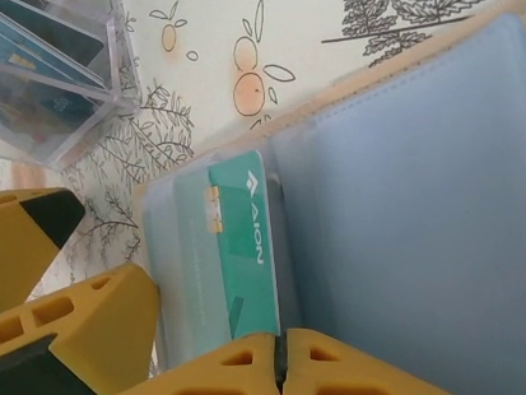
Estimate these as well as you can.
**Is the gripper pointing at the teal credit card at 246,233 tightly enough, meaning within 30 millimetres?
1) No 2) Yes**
2

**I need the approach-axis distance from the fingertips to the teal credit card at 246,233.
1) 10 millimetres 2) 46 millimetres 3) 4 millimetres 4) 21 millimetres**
4

